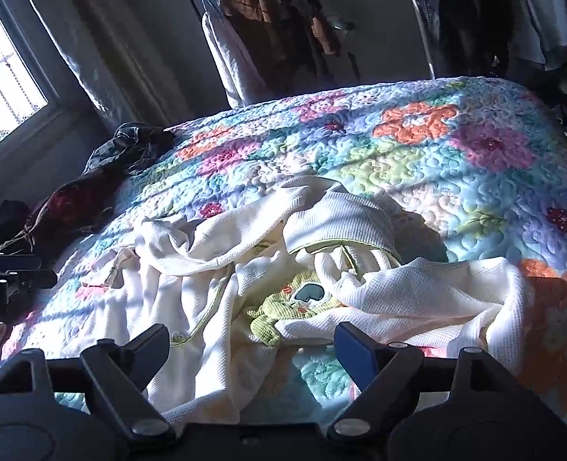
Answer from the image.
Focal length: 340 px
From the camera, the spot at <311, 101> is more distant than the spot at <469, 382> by 814 millimetres.
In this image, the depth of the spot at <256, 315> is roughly 387 millimetres.
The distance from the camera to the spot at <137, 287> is 520 millimetres.
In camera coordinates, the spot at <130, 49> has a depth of 1337 millimetres.
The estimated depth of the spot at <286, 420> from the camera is 294 millimetres.
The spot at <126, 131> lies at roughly 1024 millimetres from the camera.
